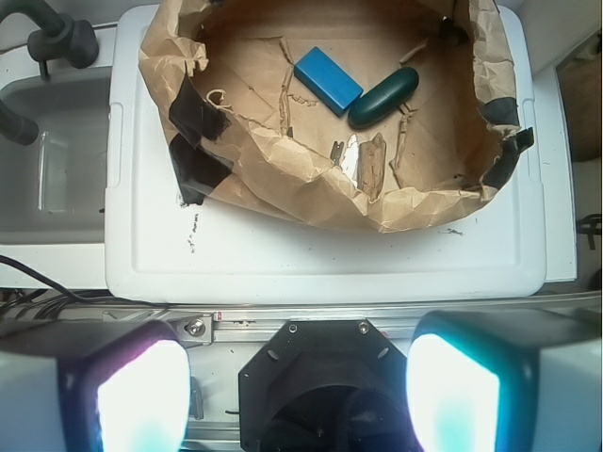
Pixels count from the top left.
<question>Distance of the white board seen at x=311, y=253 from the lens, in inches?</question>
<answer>About 10.7 in.</answer>
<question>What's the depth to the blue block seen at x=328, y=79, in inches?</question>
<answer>Around 10.6 in.</answer>
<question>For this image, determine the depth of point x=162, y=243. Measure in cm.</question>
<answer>Estimated at 27.6 cm.</answer>
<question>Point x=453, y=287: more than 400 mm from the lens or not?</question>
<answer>no</answer>
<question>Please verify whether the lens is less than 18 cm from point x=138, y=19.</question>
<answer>no</answer>
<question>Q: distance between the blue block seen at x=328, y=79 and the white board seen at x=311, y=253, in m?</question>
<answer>About 0.154 m apart.</answer>
